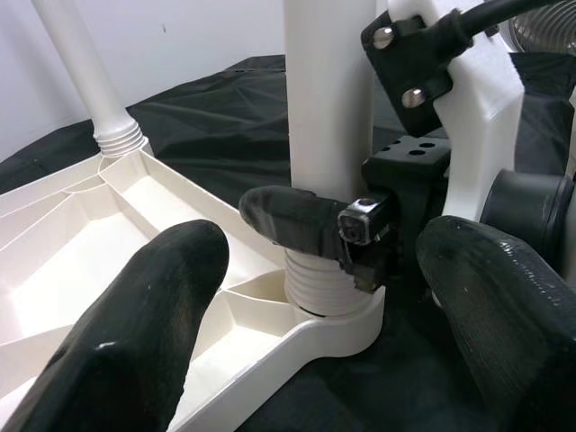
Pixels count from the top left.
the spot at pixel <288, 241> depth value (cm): 15.3
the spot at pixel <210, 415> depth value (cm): 14.7
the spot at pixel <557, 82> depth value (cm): 40.5
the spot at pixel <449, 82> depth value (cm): 10.2
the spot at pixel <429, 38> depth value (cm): 9.7
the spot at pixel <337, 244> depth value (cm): 13.5
